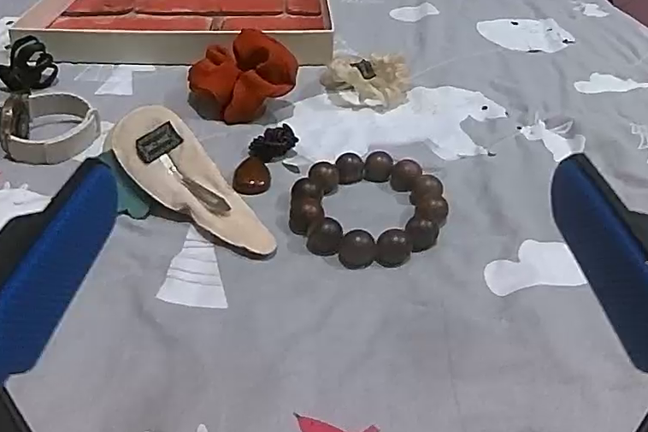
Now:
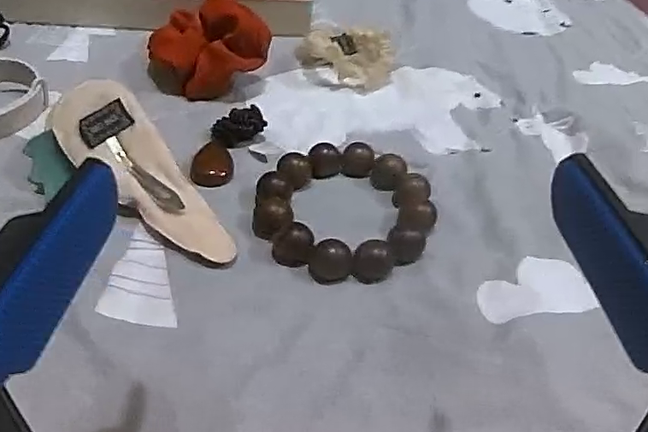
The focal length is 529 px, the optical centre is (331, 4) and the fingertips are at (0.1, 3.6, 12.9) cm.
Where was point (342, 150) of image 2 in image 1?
[364, 159]
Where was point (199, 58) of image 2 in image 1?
[235, 86]
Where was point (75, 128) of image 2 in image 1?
[133, 148]
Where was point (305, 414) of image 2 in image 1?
[339, 374]
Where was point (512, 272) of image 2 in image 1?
[514, 252]
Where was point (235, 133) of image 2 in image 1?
[271, 149]
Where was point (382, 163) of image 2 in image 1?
[400, 168]
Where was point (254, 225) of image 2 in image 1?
[290, 223]
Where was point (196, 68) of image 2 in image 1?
[232, 95]
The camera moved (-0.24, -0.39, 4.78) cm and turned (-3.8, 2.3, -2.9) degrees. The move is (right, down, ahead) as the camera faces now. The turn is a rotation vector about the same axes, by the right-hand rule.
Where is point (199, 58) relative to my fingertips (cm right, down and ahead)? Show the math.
Same point in image 1: (235, 86)
Lens distortion: too large to triangulate
Estimated depth: about 34.5 cm
Right of the camera: about -8.8 cm
Down from the camera: about 3.6 cm
Offset = (right, down, depth) - fingertips = (-8.8, 3.6, 34.5) - (0.1, 3.6, 12.9) = (-8.9, 0.0, 21.6) cm
Between the fingers? no
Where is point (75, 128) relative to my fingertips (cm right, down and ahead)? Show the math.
Same point in image 1: (133, 148)
Lens distortion: too large to triangulate
Estimated depth: about 24.3 cm
Right of the camera: about -13.1 cm
Down from the camera: about 6.4 cm
Offset = (right, down, depth) - fingertips = (-13.1, 6.4, 24.3) - (0.1, 3.6, 12.9) = (-13.2, 2.8, 11.4) cm
Between the fingers? no
